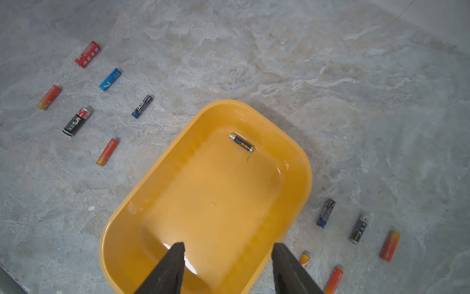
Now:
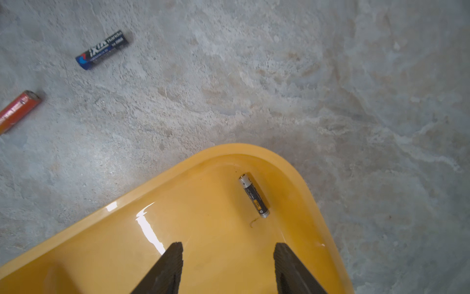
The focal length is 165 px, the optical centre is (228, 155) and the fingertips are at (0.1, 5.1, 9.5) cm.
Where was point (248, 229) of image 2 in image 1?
[246, 164]
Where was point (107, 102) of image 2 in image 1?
[149, 129]
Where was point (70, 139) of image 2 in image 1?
[135, 155]
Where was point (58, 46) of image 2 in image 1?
[121, 114]
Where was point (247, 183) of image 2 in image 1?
[234, 136]
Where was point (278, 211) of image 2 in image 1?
[260, 144]
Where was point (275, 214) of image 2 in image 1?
[259, 147]
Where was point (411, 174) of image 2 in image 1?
[329, 95]
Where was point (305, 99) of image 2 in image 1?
[248, 85]
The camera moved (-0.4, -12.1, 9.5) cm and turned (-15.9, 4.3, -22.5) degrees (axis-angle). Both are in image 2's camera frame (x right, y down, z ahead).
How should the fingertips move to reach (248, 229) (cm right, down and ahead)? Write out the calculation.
Match in image 1: (246, 164)
Lens distortion: small
Corrected for the turn = (246, 164) rotated by (15.9, -4.3, 22.5) degrees = (238, 123)
Shift in y = 123 - 229 = -106 px
Pixels from centre = 123 - 155 = -32 px
Depth = (focal length * move down - pixels from centre * move ahead) / shift = (165 * (-12.1) - (-32) * 9.5) / (-106) = (-1996.5 - (-304)) / (-106) = -1692.5 / (-106) = 16.0 cm
Right of the camera ≈ 1.9 cm
Down from the camera ≈ 6.7 cm
From the fingertips = (right, down, depth) - fingertips = (1.9, 6.7, 16.0) - (0.1, 5.1, 9.5) = (1.8, 1.6, 6.5) cm
Between the fingers? no
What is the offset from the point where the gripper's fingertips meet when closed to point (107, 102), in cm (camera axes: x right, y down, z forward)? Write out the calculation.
Match in image 1: (149, 129)
Lens distortion: small
Corrected for the turn = (149, 129) rotated by (15.9, -4.3, 22.5) degrees = (151, 40)
Shift in y = 40 - 102 = -62 px
Pixels from centre = 40 - 155 = -115 px
Depth = (focal length * move down - pixels from centre * move ahead) / shift = (165 * (-12.1) - (-115) * 9.5) / (-62) = (-1996.5 - (-1092.5)) / (-62) = -904 / (-62) = 14.6 cm
Right of the camera ≈ -10.7 cm
Down from the camera ≈ -4.4 cm
From the fingertips = (right, down, depth) - fingertips = (-10.7, -4.4, 14.6) - (0.1, 5.1, 9.5) = (-10.8, -9.5, 5.1) cm
Between the fingers? no
